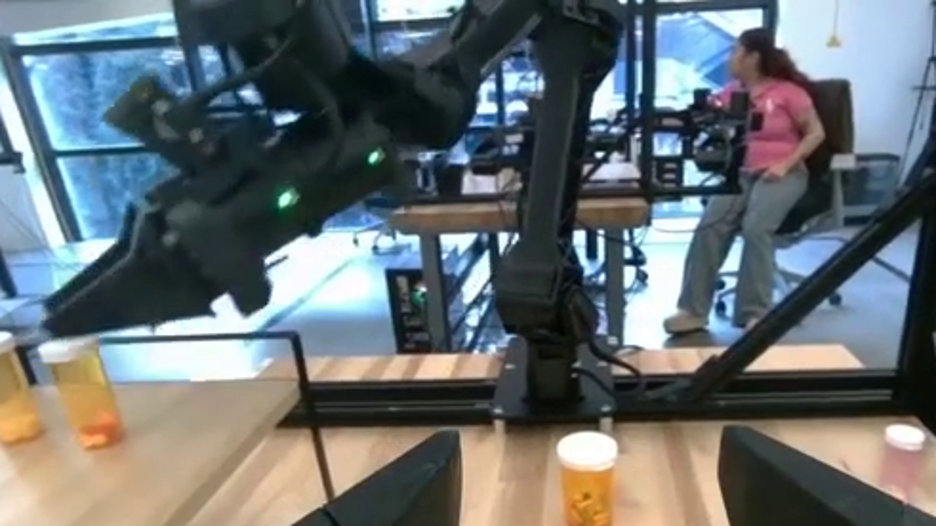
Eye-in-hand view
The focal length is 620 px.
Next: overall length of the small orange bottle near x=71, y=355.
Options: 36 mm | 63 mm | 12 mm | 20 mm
63 mm
